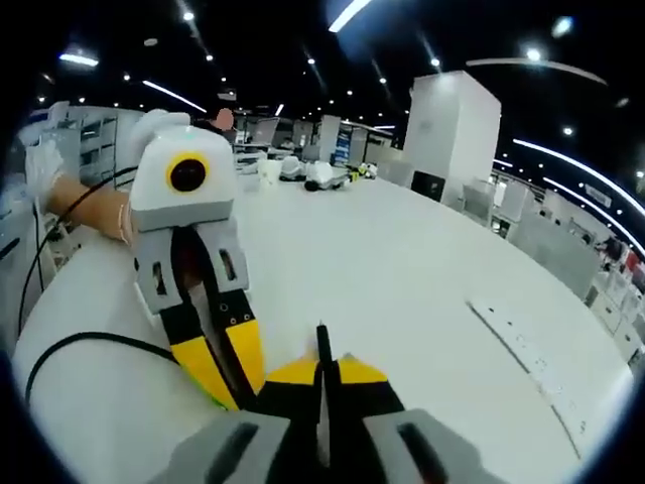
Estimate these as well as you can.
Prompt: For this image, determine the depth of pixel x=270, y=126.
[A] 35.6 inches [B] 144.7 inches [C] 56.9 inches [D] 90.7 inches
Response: [C] 56.9 inches

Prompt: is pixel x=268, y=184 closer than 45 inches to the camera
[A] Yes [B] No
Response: [A] Yes

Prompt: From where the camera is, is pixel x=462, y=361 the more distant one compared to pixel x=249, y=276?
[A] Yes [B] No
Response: [B] No

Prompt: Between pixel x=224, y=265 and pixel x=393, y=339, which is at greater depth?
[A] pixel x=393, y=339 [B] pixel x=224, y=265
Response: [A] pixel x=393, y=339

